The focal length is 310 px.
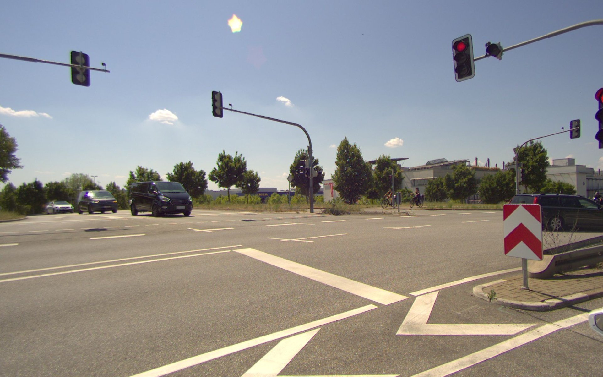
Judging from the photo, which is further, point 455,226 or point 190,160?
point 190,160

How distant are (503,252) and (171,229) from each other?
30.3 ft

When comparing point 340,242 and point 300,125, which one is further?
point 300,125

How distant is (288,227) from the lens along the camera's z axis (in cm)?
1120

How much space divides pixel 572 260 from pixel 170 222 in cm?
1253

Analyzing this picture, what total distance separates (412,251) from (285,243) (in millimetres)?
3185

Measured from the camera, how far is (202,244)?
25.6 feet

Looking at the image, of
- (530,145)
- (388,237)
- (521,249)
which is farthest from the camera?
(530,145)

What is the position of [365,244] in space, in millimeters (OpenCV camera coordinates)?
(1631, 1363, 8186)

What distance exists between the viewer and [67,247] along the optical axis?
7040 millimetres

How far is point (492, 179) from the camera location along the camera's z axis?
5492cm

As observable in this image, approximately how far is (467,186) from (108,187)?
8095 cm

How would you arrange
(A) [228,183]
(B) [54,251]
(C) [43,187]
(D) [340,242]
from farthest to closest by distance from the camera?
1. (C) [43,187]
2. (A) [228,183]
3. (D) [340,242]
4. (B) [54,251]

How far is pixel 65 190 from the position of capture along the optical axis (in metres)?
68.5

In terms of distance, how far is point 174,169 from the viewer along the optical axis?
5689cm

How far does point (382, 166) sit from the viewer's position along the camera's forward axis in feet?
153

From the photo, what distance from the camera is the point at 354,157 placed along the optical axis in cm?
3827

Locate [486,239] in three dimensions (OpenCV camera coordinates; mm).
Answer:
(5678, 1448, 9621)

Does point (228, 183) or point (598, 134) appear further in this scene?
point (228, 183)

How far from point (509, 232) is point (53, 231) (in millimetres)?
12090

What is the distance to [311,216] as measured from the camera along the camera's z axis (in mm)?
15586

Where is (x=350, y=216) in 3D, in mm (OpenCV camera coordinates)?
(2395, 1299, 16041)

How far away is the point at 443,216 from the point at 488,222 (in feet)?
9.17
